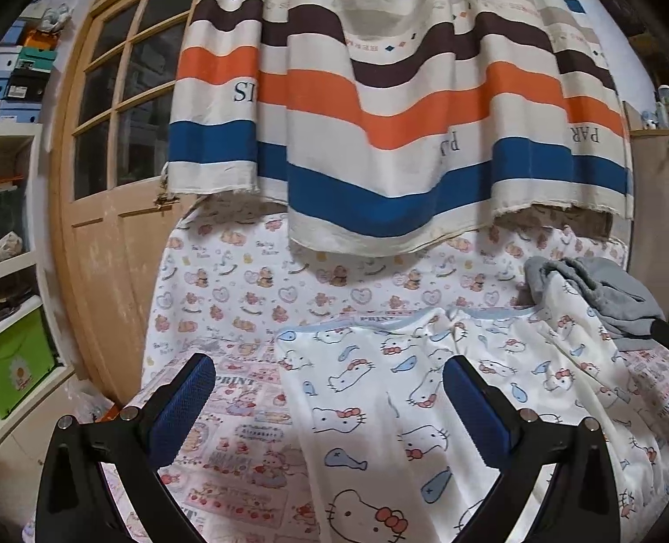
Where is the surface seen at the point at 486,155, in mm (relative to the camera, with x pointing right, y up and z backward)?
(262, 200, -379)

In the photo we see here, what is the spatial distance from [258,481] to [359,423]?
9.7cm

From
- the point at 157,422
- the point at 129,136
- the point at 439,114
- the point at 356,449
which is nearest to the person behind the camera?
the point at 157,422

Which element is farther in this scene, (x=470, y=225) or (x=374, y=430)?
(x=470, y=225)

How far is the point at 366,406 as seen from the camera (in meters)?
0.221

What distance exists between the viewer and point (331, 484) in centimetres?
13.6

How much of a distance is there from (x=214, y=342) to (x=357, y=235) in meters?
0.249

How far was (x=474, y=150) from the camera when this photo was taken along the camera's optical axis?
15.35 inches

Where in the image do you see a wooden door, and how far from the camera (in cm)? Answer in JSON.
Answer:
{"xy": [105, 195], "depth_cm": 59.8}

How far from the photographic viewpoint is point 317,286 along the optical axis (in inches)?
18.19

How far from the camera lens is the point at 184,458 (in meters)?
0.152

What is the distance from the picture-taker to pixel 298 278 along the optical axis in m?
0.458

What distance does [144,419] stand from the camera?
0.058 meters

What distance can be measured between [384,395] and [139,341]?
2.891 feet

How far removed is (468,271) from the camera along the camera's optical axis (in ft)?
1.464

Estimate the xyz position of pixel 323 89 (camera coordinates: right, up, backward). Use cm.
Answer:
(-1.3, 24.4, -30.1)

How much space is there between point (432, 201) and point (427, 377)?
24.5cm

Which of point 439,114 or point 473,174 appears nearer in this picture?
point 439,114

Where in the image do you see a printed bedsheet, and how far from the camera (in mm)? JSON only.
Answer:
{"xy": [223, 462], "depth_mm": 157}
